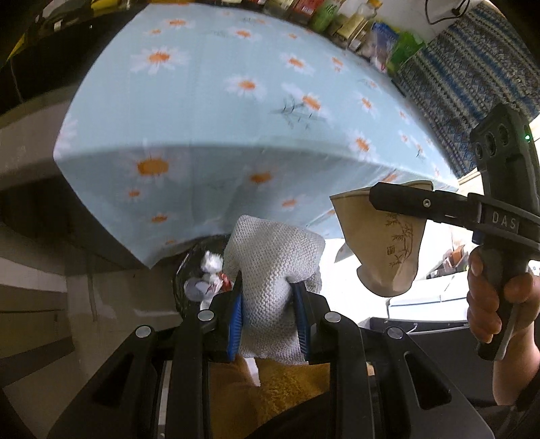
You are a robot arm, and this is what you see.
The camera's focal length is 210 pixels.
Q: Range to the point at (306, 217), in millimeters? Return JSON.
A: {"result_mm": 388}
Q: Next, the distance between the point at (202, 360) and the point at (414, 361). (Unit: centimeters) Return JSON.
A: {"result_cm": 7.0}
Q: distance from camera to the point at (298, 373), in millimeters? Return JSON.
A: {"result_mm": 268}
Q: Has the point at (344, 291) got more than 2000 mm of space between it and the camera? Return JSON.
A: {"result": false}
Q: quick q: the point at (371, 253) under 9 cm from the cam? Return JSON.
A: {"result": false}
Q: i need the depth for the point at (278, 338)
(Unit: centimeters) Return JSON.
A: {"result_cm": 10.0}
